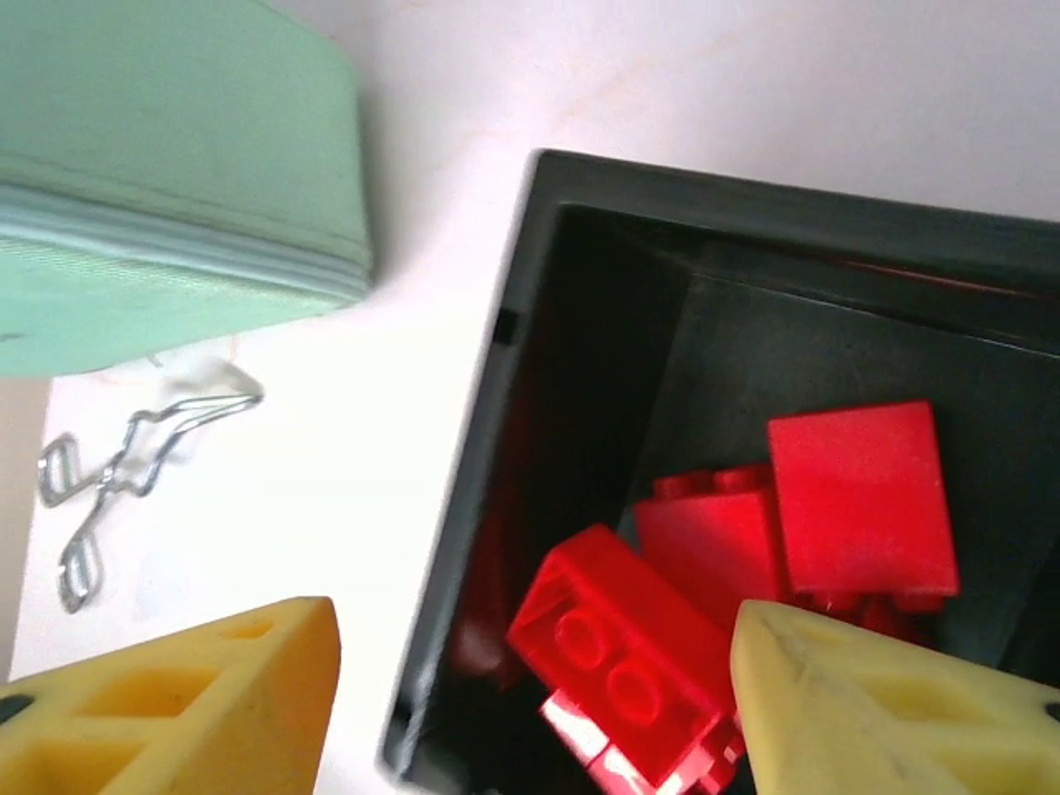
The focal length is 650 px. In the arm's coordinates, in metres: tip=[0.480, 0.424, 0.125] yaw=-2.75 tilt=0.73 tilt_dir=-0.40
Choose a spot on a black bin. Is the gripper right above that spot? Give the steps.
Black bin: at (499, 499)
Spot straight below the gripper: (691, 547)
Gap right in the image ~ -0.030 m
Gap up in the image ~ 0.012 m
Image right, in the arm's axes = (cos(yaw), sin(yaw)) = (cos(-2.75), sin(-2.75)) = (-0.924, -0.382)
Image up, in the arm's axes = (-sin(yaw), cos(yaw)) = (0.382, -0.924)
Move = gap right * image right + gap up * image up = -0.030 * (-0.924, -0.382) + 0.012 * (0.382, -0.924) = (0.032, 0.000) m
New position = tip + move = (0.480, 0.424) + (0.032, 0.000) = (0.512, 0.424) m
Length of the move = sqrt(0.032**2 + 0.000**2) = 0.032 m
Lined up (within 0.02 m)? 0.032 >= 0.02, so no
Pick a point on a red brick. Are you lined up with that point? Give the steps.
Red brick: at (638, 664)
Spot straight below the gripper: (691, 547)
Gap right in the image ~ -0.005 m
Gap up in the image ~ -0.023 m
Image right, in the arm's axes = (cos(yaw), sin(yaw)) = (cos(-2.75), sin(-2.75)) = (-0.924, -0.382)
Image up, in the arm's axes = (-sin(yaw), cos(yaw)) = (0.382, -0.924)
Move = gap right * image right + gap up * image up = -0.005 * (-0.924, -0.382) + (-0.023) * (0.382, -0.924) = (-0.004, 0.023) m
New position = tip + move = (0.480, 0.424) + (-0.004, 0.023) = (0.476, 0.447) m
Length of the move = sqrt((-0.004)**2 + 0.023**2) = 0.023 m
Lined up (within 0.02 m)? 0.023 >= 0.02, so no
